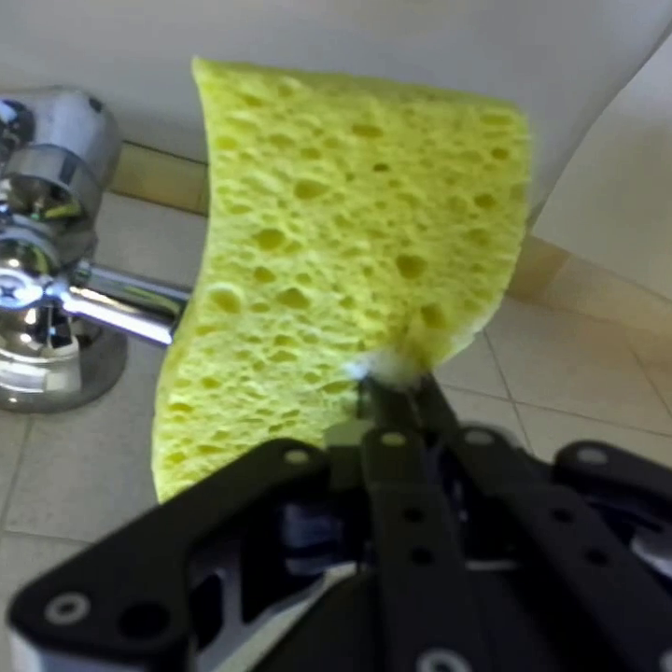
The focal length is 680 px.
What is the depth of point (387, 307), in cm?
14.2
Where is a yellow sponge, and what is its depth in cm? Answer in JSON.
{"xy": [357, 215], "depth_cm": 13.5}
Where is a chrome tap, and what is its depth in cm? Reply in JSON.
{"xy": [25, 289], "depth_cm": 16.1}
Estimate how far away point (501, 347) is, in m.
0.37
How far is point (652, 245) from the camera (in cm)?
37.1
